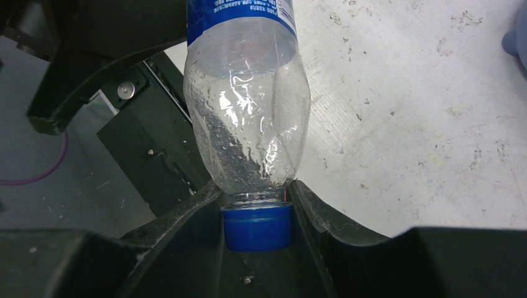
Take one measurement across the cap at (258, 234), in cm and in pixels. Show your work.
Real span ≈ 1.6 cm
Edges: (257, 208), (260, 251)
Apparent span = sqrt((260 - 257)^2 + (251 - 208)^2) = 43 px
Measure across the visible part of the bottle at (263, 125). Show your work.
Real span ≈ 5.0 cm
Edges: (193, 125), (307, 125)
Apparent span = 307 - 193 = 114 px
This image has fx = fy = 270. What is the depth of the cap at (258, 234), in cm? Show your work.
Distance = focal length * real span / apparent span = 270 * 1.6 / 43 = 10.0 cm
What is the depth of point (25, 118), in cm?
46.1
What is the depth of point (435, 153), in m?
0.359
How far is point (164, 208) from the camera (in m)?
0.412
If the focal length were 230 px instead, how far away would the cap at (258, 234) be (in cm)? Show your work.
Distance = focal length * real span / apparent span = 230 * 1.6 / 43 = 8.6 cm
